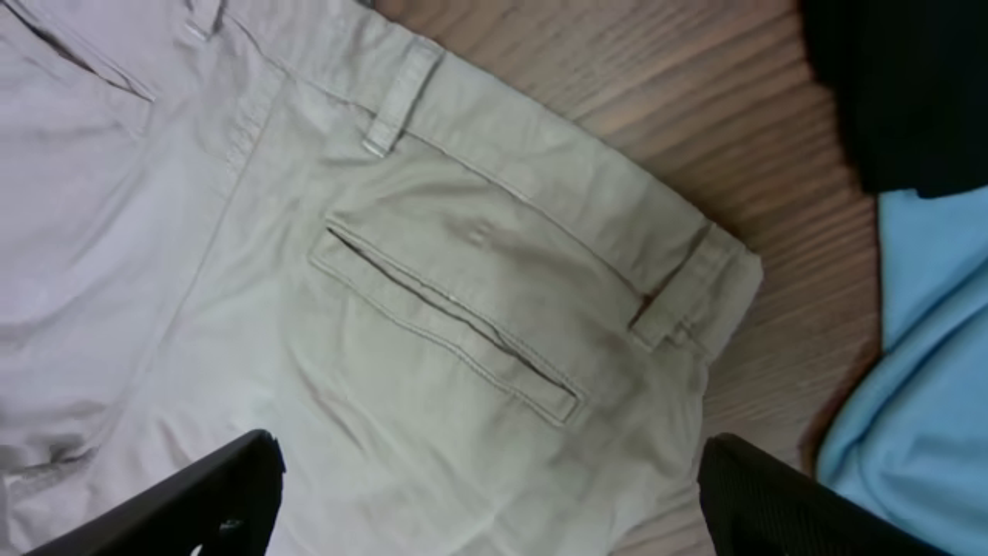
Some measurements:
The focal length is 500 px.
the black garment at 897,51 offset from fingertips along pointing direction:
10.3 centimeters.
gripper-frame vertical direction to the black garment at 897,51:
Up.
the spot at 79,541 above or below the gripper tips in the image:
Below.
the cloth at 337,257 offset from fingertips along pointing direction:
16.2 centimeters.
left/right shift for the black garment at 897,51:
13.0 centimeters to the right.
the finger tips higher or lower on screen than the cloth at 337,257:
Lower.
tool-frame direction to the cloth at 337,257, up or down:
Down.
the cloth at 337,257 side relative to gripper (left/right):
Left.
